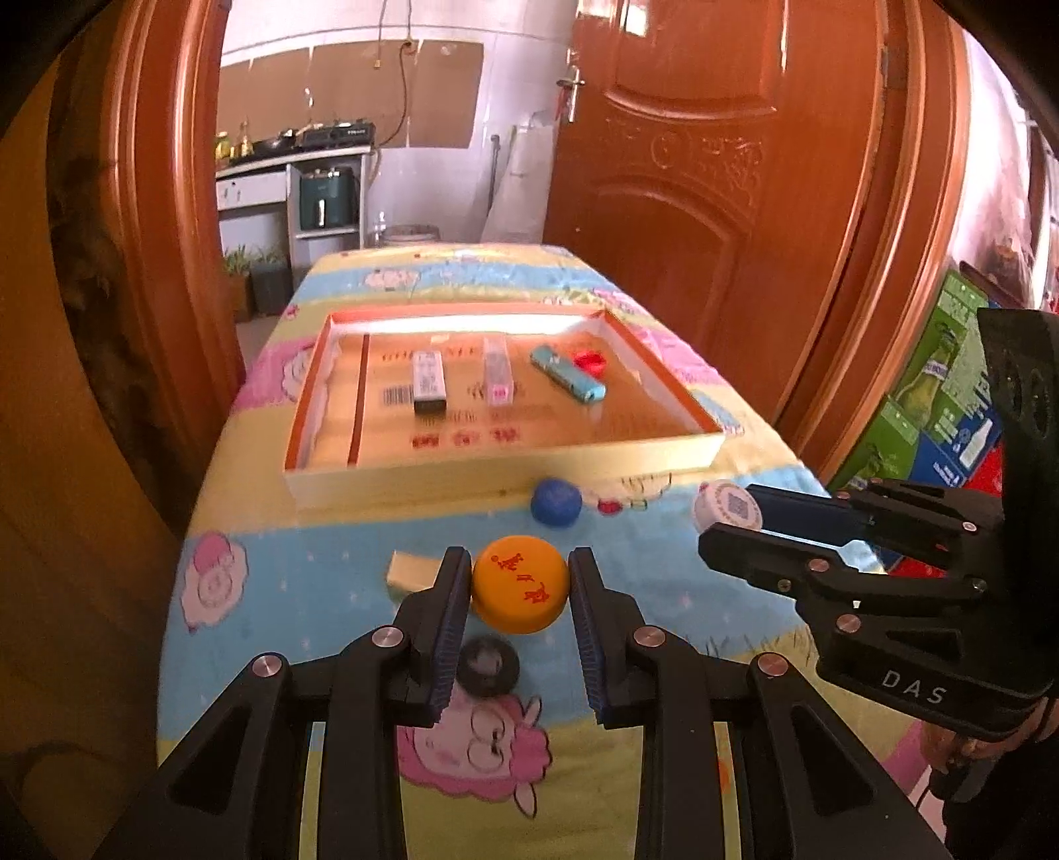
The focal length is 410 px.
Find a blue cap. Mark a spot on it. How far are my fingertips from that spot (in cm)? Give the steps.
Where the fingertips would meet: pixel (521, 559), depth ~ 13.1 cm
Blue cap: pixel (556, 502), depth ~ 23.8 cm
Ahead = object depth - fingertip depth = 23.8 - 13.1 = 10.7 cm
Right of the fingertips ~ 2.0 cm
Down from the fingertips ~ -0.6 cm
Straight-line distance = sqrt(ahead**2 + right**2 + down**2) = sqrt(10.7**2 + 2.0**2 + (-0.6)**2) = 10.9 cm
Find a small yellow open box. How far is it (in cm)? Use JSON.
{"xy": [411, 570], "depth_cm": 18.9}
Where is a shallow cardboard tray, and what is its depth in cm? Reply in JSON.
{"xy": [502, 479], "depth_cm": 24.7}
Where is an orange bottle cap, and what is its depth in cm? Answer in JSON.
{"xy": [520, 583], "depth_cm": 11.4}
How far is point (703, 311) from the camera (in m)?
0.742
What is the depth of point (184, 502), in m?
0.220
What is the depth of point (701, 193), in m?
0.635
